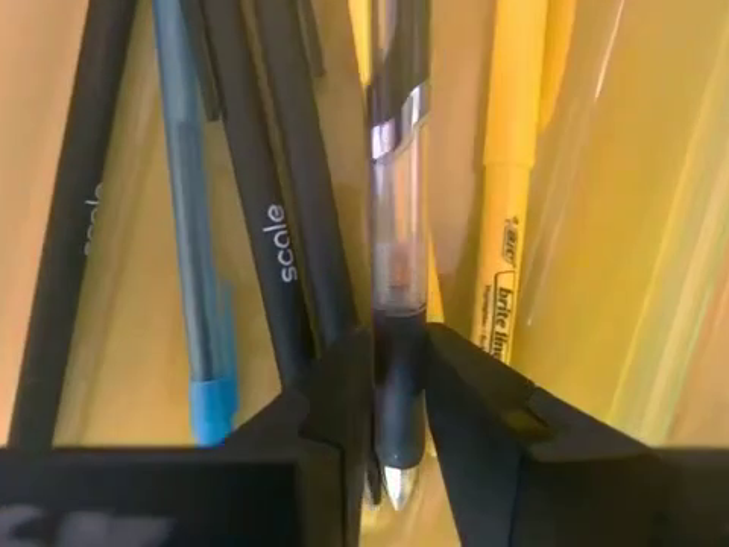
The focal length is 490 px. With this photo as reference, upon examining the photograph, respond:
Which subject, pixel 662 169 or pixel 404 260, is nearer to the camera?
pixel 404 260

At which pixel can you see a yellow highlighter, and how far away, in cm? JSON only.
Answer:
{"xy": [511, 196], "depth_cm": 10.8}

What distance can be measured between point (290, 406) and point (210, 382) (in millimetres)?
49

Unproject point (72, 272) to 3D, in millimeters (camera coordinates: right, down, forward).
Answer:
(-68, 0, 111)

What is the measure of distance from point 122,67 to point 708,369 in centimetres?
15.7

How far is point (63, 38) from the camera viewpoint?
0.110 metres

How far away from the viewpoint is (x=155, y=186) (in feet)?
0.376

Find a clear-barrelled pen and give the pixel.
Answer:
[395,228]

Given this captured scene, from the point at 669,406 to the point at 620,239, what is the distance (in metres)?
0.043

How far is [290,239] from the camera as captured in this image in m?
0.110

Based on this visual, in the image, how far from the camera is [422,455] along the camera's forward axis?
0.110m

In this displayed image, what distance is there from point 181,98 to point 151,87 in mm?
11

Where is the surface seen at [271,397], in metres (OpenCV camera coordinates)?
(-0.022, 0.029, 0.117)

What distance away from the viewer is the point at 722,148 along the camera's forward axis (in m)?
0.119

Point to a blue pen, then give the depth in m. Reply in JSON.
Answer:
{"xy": [198, 275], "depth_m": 0.111}

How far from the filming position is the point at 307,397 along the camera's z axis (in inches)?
2.84

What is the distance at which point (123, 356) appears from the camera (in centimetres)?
11.8

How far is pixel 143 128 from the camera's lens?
0.114 meters
